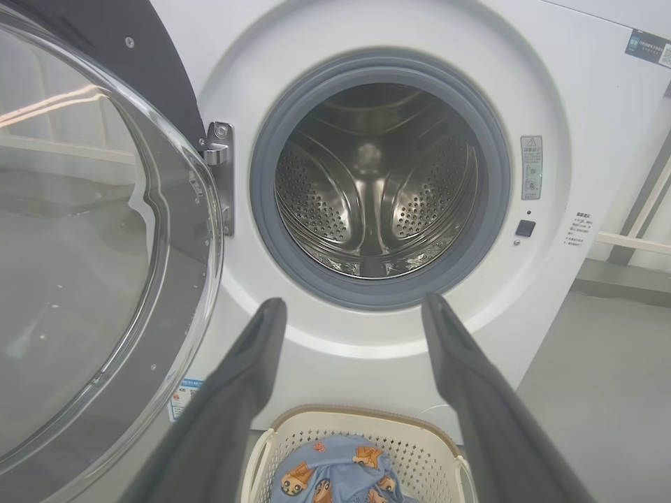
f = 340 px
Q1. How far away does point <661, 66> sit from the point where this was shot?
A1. 323 mm.

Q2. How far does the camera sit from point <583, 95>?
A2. 342 mm.

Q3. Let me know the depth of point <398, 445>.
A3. 549 mm.

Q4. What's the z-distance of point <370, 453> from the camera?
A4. 498 mm.

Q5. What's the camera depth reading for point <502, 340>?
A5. 505 mm.

